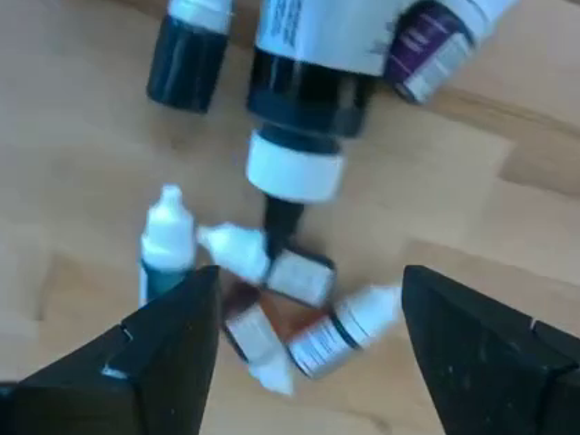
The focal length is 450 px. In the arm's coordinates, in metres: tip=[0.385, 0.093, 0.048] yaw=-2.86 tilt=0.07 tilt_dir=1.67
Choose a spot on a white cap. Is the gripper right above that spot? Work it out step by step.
White cap: pixel (234, 243)
Spot straight below the gripper: (312, 204)
Gap right in the picture ≈ -0.026 m
Gap up in the picture ≈ -0.008 m
Picture right, in the arm's axes = (cos(yaw), sin(yaw)) = (cos(-2.86), sin(-2.86)) = (-0.961, -0.278)
Picture up, in the arm's axes = (-sin(yaw), cos(yaw)) = (0.278, -0.961)
Move = gap right * picture right + gap up * picture up = -0.026 * (-0.961, -0.278) + (-0.008) * (0.278, -0.961) = (0.023, 0.015) m
Goal = tip + move = (0.385, 0.093) + (0.023, 0.015) = (0.408, 0.108) m
Length of the move = sqrt(0.023^2 + 0.015^2) = 0.027 m
Lined up (within 0.02 m)? 0.027 >= 0.02, so no
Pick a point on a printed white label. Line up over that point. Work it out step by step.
Printed white label: pixel (329, 13)
Spot straight below the gripper: (312, 204)
Gap right in the picture ≈ 0.000 m
Gap up in the picture ≈ 0.062 m
Picture right, in the arm's axes = (cos(yaw), sin(yaw)) = (cos(-2.86), sin(-2.86)) = (-0.961, -0.278)
Picture up, in the arm's axes = (-sin(yaw), cos(yaw)) = (0.278, -0.961)
Move = gap right * picture right + gap up * picture up = 0.000 * (-0.961, -0.278) + 0.062 * (0.278, -0.961) = (0.017, -0.060) m
Goal = tip + move = (0.385, 0.093) + (0.017, -0.060) = (0.402, 0.033) m
Length of the move = sqrt(0.017^2 + (-0.060)^2) = 0.062 m
Lined up before the move (within 0.02 m)? 0.062 >= 0.02, so no
